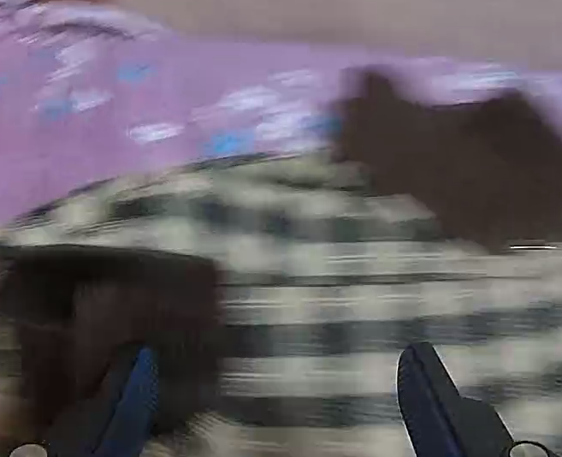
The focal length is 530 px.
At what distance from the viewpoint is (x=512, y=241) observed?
253 mm

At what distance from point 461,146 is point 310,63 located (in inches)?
6.41

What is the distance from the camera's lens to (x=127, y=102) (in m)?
0.34

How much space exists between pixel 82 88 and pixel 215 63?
4.19 inches

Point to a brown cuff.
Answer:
(103, 323)

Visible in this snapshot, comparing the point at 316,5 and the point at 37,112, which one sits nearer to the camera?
the point at 37,112

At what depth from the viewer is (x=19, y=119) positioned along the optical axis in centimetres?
31.2

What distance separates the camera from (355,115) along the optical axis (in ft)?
0.97

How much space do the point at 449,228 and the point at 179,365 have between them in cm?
15.4

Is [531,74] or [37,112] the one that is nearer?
[37,112]

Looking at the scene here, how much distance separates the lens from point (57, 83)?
13.56 inches

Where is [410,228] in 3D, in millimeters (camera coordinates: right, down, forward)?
(57, 0, 228)

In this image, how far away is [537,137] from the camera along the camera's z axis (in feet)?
1.01

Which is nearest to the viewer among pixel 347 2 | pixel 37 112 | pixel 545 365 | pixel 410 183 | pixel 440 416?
pixel 440 416

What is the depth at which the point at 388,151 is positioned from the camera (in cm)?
27.7

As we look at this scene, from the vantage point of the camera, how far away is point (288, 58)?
1.369 ft

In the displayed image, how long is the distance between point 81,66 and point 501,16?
0.38 m

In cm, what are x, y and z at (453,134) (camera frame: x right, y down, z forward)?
(10.6, -5.7, 30.8)
